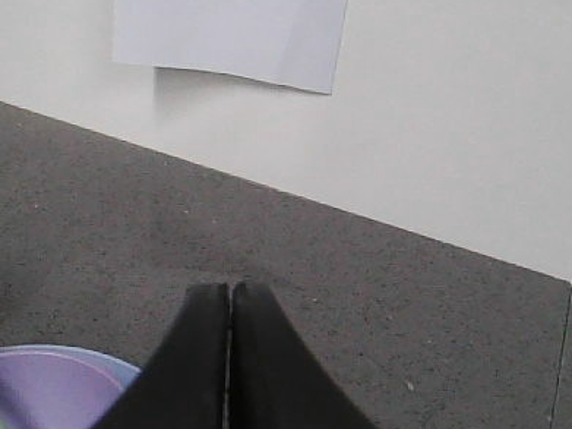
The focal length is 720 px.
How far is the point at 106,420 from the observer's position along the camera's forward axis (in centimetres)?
7.8

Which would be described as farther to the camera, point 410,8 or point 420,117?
point 420,117

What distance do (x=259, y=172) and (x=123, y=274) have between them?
0.20 meters

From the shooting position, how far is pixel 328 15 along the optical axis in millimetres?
609

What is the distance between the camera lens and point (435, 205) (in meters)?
0.66

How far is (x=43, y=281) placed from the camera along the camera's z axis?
56.1 centimetres

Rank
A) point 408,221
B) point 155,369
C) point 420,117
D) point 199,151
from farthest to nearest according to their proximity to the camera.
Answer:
point 199,151 > point 408,221 > point 420,117 > point 155,369

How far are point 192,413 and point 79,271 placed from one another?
1.706 ft

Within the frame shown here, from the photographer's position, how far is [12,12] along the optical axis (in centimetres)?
75.4

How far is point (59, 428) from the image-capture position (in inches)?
17.32

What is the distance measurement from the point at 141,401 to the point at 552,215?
58.7 centimetres

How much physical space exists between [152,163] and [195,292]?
2.094 feet

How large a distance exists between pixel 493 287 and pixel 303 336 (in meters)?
0.18

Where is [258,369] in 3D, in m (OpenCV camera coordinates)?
(-0.003, 0.019, 0.091)

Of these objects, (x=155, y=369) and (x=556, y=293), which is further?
(x=556, y=293)

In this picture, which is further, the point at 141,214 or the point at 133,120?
the point at 133,120

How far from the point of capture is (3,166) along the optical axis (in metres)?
0.70

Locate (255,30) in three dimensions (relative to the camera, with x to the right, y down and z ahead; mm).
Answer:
(-27, -163, 630)

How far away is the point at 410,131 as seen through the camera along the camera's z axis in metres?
0.64

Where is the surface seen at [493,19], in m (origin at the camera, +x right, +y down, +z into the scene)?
(0.160, -0.151, 0.566)

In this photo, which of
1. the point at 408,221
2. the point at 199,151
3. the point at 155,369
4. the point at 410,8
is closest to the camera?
the point at 155,369

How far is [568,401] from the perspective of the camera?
0.52 m

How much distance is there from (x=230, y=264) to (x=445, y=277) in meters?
0.18
